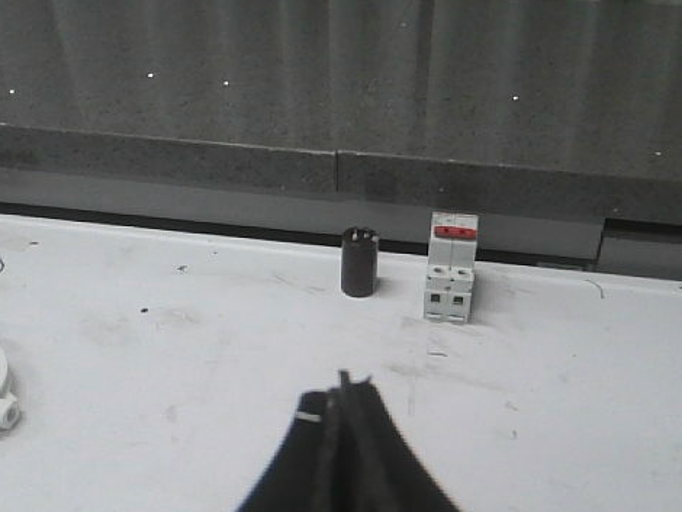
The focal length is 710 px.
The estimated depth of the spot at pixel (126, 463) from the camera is 43.7 cm.
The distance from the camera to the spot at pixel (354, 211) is 63.5 cm.
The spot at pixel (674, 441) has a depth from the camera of 45.9 cm.
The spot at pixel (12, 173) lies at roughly 67.3 cm from the camera.
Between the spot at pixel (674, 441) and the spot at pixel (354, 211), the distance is 30.7 cm.
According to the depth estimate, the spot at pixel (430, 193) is 60.5 cm from the camera.
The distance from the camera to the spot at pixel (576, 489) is 42.5 cm.
